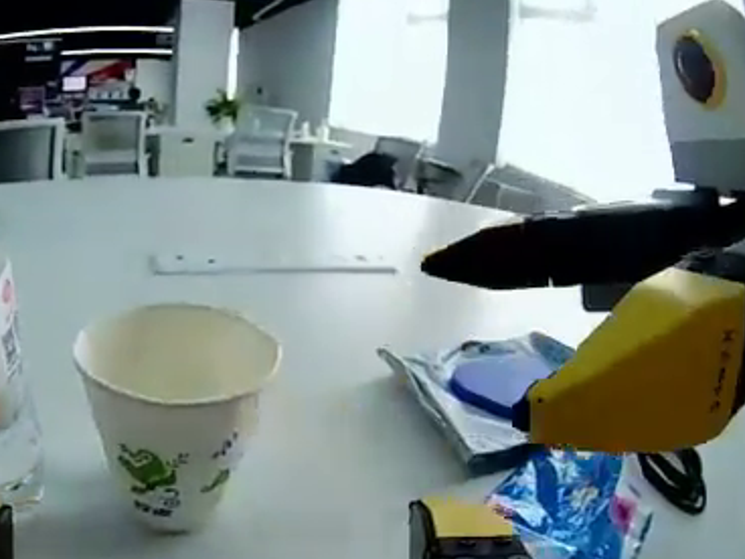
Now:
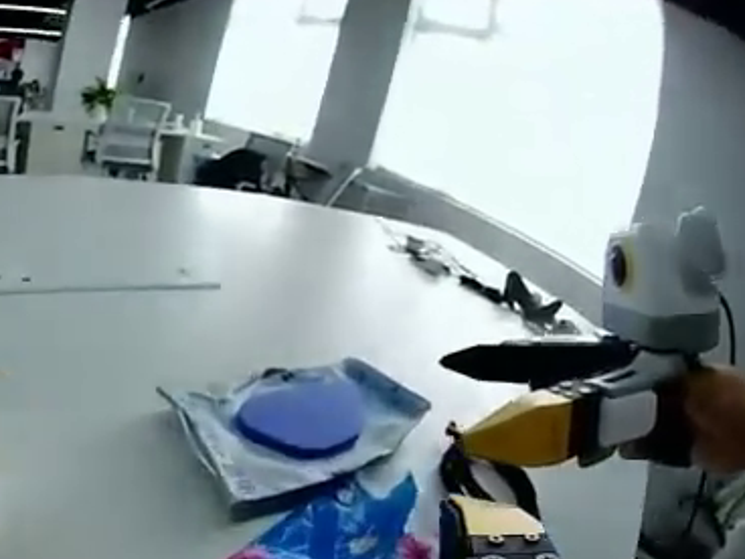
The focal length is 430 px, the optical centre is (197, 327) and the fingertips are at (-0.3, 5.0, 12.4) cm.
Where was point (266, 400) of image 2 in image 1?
[471, 368]
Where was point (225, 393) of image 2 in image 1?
[436, 361]
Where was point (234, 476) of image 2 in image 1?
[466, 432]
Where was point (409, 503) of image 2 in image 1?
[615, 461]
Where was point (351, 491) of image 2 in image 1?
[561, 450]
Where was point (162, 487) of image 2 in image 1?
[391, 449]
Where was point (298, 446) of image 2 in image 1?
[512, 407]
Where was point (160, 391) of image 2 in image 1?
[384, 354]
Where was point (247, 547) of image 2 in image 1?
[488, 499]
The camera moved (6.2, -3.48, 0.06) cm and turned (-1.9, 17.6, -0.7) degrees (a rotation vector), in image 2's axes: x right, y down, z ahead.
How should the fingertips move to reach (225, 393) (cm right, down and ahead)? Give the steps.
Match in image 1: (436, 361)
Lens distortion: too large to triangulate
Depth ≈ 32.6 cm
Right of the camera = (x - centre x) · depth / focal length = (225 - 197) · 32.6 / 430 = 2.1 cm
Down from the camera = (y - centre y) · depth / focal length = (393 - 327) · 32.6 / 430 = 5.0 cm
Offset = (right, down, depth) - fingertips = (2.1, 5.0, 32.6) - (-0.3, 5.0, 12.4) = (2.4, 0.0, 20.2) cm
If I closed now, would that point be between the fingertips? no
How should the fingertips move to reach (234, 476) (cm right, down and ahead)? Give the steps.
Match in image 1: (466, 432)
Lens distortion: too large to triangulate
Depth ≈ 24.6 cm
Right of the camera ≈ 2.2 cm
Down from the camera ≈ 8.9 cm
Offset = (right, down, depth) - fingertips = (2.2, 8.9, 24.6) - (-0.3, 5.0, 12.4) = (2.5, 3.9, 12.2) cm
If I closed now, would that point be between the fingertips? no
